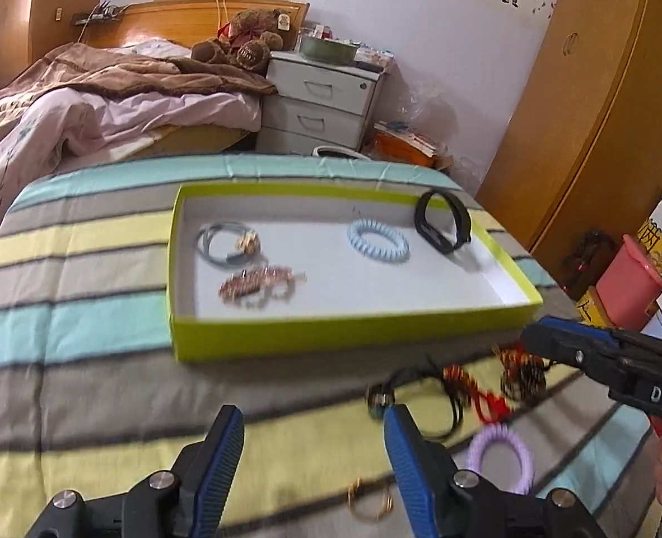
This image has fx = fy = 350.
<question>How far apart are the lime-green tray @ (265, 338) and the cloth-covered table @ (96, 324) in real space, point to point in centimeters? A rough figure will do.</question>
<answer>11 centimetres.</answer>
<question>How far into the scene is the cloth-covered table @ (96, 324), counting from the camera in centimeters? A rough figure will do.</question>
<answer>17 centimetres.</answer>
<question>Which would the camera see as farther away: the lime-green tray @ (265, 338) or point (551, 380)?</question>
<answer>Point (551, 380).</answer>
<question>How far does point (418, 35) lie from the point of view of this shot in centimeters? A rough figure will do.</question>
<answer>130 centimetres.</answer>
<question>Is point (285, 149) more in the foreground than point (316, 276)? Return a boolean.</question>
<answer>False</answer>
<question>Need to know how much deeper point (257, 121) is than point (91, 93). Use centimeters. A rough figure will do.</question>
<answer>53 centimetres.</answer>
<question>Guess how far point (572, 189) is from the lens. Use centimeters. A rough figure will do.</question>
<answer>78 centimetres.</answer>
